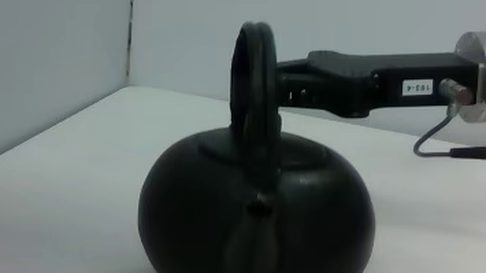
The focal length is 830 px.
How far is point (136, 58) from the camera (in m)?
0.932
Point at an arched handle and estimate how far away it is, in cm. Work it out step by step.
Location: (256, 124)
Edges: (249, 23), (260, 190)
Apparent size = sqrt((260 - 249)^2 + (190 - 23)^2) = 167 px
True size ≈ 9.2 cm
Distance = focal length * true size / apparent size = 830 * 9.2 / 167 = 45.7 cm
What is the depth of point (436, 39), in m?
0.804
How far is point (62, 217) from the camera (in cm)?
61.2
